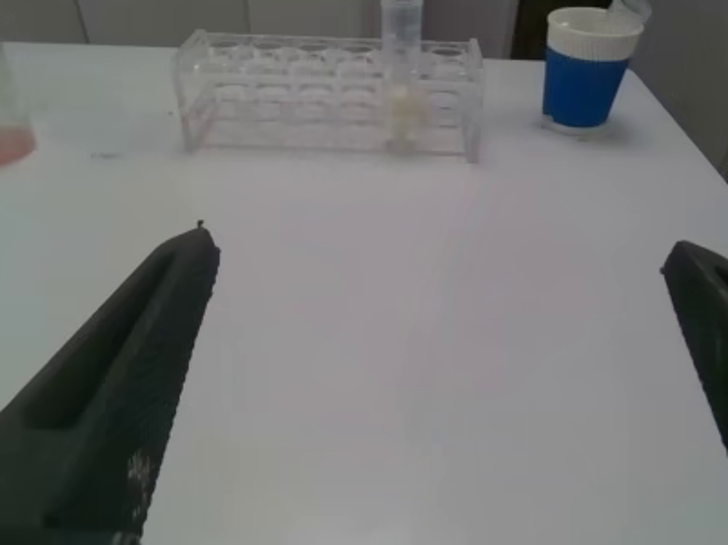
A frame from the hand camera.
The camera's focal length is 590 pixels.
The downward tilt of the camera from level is 40°.
